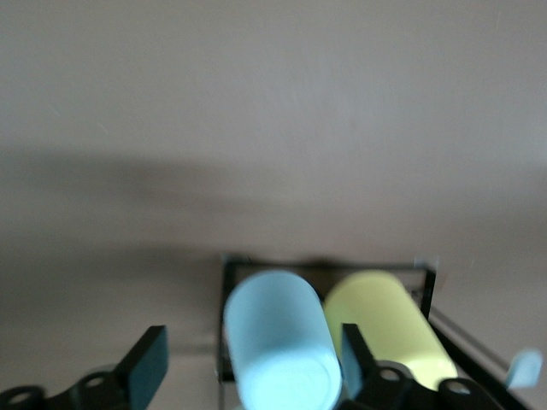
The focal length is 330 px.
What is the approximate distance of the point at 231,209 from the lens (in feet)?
1.05

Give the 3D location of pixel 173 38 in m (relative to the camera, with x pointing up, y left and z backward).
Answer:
(0.145, 0.088, -0.281)

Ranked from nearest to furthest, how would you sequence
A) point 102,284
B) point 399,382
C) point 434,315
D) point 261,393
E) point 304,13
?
point 399,382, point 261,393, point 304,13, point 102,284, point 434,315

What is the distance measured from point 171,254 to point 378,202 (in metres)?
0.22

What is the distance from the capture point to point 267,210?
1.075 ft

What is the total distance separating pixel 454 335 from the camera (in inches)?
15.81

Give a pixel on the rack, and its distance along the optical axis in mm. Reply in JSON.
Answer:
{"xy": [329, 272], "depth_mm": 355}

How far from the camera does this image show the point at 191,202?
313 millimetres

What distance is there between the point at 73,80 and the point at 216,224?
0.17 meters

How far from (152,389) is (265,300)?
0.331 feet

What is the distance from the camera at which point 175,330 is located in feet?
1.11

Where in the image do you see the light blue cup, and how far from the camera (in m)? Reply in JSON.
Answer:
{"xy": [278, 338], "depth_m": 0.191}

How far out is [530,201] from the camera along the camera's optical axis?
381 millimetres

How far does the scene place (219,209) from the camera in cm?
31.9

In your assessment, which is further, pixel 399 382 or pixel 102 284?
pixel 102 284

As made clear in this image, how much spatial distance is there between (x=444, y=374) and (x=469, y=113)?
0.871ft

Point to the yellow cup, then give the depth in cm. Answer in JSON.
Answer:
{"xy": [385, 317], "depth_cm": 23.5}

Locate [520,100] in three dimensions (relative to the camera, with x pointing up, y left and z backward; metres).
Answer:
(0.116, -0.260, -0.350)

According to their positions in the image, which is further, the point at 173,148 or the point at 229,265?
the point at 229,265

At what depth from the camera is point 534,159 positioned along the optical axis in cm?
36.9
